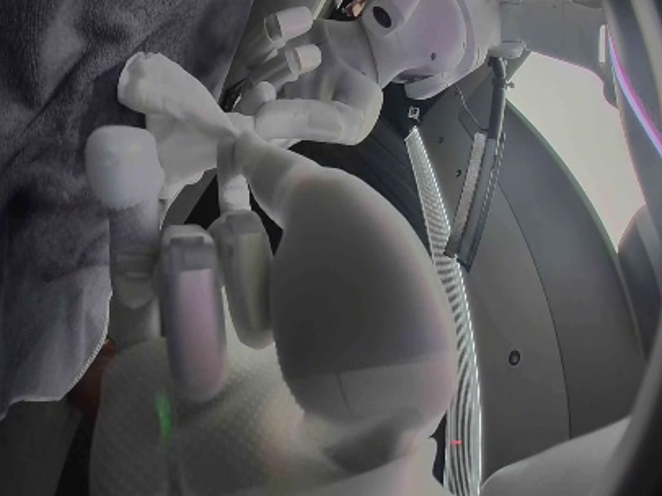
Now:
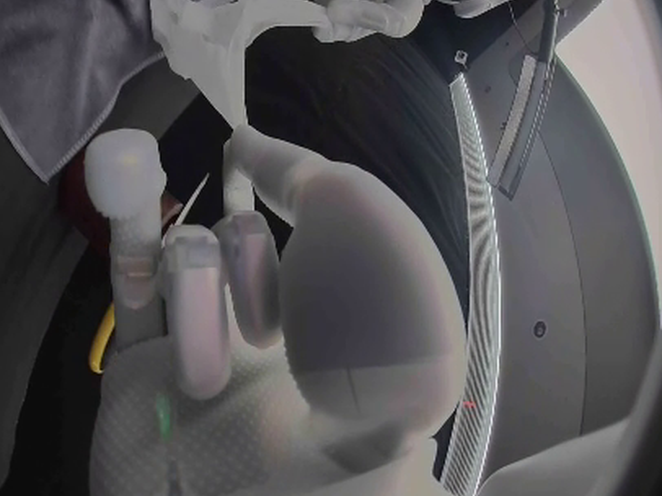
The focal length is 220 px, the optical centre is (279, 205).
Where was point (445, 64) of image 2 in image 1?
[399, 121]
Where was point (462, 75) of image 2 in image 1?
[416, 129]
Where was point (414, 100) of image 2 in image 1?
[373, 166]
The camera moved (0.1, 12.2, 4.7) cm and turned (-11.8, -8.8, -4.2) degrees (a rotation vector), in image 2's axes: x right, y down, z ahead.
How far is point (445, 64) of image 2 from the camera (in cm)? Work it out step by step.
Same point in image 1: (399, 121)
Lens distortion: too large to triangulate
Depth by eye ≈ 174.3 cm
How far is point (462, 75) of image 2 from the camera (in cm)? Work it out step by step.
Same point in image 1: (416, 129)
Lens distortion: too large to triangulate
Depth by eye ≈ 171.6 cm
